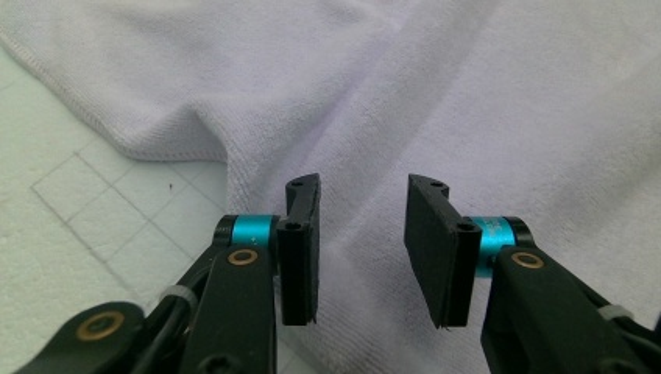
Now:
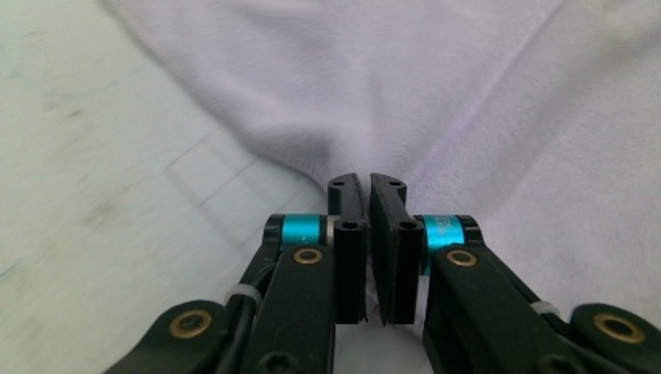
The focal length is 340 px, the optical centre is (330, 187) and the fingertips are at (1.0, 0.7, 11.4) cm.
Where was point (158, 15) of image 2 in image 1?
[34, 27]
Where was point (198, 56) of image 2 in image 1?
[74, 67]
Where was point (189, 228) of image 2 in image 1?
[51, 247]
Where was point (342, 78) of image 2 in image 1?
[223, 79]
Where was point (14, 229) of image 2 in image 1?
out of view
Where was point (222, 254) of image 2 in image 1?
[85, 272]
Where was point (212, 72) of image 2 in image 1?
[87, 82]
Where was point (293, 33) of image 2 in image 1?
[175, 36]
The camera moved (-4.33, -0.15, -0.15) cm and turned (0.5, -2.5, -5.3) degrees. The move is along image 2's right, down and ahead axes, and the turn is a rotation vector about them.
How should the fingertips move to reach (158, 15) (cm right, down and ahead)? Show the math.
Same point in image 1: (34, 27)
Lens distortion: small
With the camera's turn undone = (34, 27) rotated by (-0.5, 2.5, 5.3) degrees = (75, 11)
Disparity in x = 75 - 158 = -83 px
Pixels from centre = 75 - 330 = -255 px
Depth = (focal length · move right - pixels from centre · move ahead) / disparity = (340 · (-4.33) - (-255) · (-0.15)) / (-83) = (-1472.2 - 38.25) / (-83) = -1510.45 / (-83) = 18.2 cm
Right of the camera = (x - centre x) · depth / focal length = (158 - 330) · 18.2 / 340 = -9.2 cm
Down from the camera = (y - centre y) · depth / focal length = (15 - 187) · 18.2 / 340 = -9.2 cm
Offset = (right, down, depth) - fingertips = (-9.2, -9.2, 18.2) - (1.0, 0.7, 11.4) = (-10.2, -9.9, 6.8) cm
Between the fingers? no
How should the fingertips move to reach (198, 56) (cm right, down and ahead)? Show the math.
Same point in image 1: (74, 67)
Lens distortion: small
With the camera's turn undone = (74, 67) rotated by (-0.5, 2.5, 5.3) degrees = (109, 52)
Disparity in x = 109 - 198 = -89 px
Pixels from centre = 109 - 330 = -221 px
Depth = (focal length · move right - pixels from centre · move ahead) / disparity = (340 · (-4.33) - (-221) · (-0.15)) / (-89) = (-1472.2 - 33.15) / (-89) = -1505.35 / (-89) = 16.9 cm
Right of the camera = (x - centre x) · depth / focal length = (198 - 330) · 16.9 / 340 = -6.6 cm
Down from the camera = (y - centre y) · depth / focal length = (56 - 187) · 16.9 / 340 = -6.5 cm
Offset = (right, down, depth) - fingertips = (-6.6, -6.5, 16.9) - (1.0, 0.7, 11.4) = (-7.6, -7.2, 5.5) cm
Between the fingers? no
